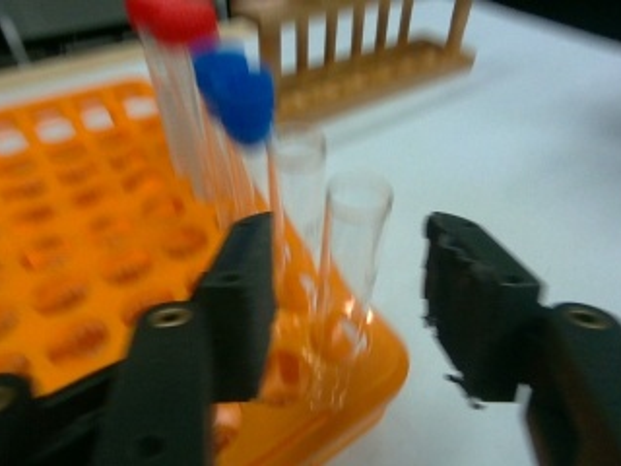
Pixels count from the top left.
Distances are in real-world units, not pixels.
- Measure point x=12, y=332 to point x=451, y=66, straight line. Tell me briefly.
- Point x=451, y=66 lies at a distance from point x=12, y=332 of about 387mm.
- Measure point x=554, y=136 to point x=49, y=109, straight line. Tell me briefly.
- Point x=49, y=109 lies at a distance from point x=554, y=136 of about 345mm.
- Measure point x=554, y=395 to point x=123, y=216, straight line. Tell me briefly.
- Point x=123, y=216 lies at a distance from point x=554, y=395 of about 161mm.
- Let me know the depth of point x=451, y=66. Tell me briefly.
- The estimated depth of point x=451, y=66 from the camera is 388mm.
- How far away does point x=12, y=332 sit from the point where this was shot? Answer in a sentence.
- As far as I can tell, point x=12, y=332 is 133mm from the camera.
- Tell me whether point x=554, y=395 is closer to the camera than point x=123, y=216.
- Yes
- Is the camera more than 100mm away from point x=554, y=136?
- Yes
